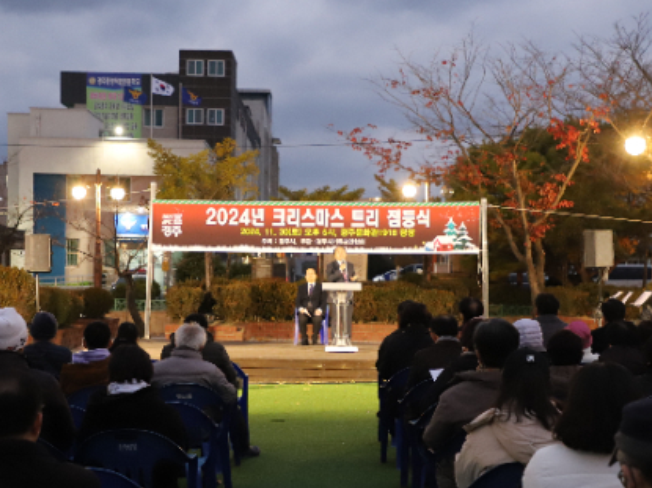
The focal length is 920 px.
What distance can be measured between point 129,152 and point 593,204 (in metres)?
26.3

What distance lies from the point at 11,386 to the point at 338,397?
9532 millimetres

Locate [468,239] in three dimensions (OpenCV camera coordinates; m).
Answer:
(2.60, -0.08, 16.77)

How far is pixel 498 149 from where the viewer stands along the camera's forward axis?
2685cm

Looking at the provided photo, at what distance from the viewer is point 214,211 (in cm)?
1700

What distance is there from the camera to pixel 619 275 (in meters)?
46.4

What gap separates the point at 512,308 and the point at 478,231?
383 inches

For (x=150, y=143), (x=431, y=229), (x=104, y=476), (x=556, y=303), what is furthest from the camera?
(x=150, y=143)

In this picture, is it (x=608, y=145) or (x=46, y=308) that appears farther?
(x=608, y=145)

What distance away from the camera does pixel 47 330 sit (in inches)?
256

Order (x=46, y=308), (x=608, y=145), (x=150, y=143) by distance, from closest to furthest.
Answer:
(x=46, y=308)
(x=608, y=145)
(x=150, y=143)

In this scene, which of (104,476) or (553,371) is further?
(553,371)

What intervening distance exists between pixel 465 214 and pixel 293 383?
5.05 meters

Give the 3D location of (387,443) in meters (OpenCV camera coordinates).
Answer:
(0.53, 1.72, 7.83)

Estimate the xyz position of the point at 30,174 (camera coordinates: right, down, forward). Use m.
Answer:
(-15.61, -3.64, 48.74)

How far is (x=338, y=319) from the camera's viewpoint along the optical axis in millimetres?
15448

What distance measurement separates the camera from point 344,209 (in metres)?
16.9

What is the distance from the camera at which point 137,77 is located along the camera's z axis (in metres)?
63.9

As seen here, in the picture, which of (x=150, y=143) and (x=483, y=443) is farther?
(x=150, y=143)

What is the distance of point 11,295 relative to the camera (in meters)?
19.1

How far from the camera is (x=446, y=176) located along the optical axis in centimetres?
2680

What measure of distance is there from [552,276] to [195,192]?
14.7m

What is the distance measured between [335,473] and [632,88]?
917 inches
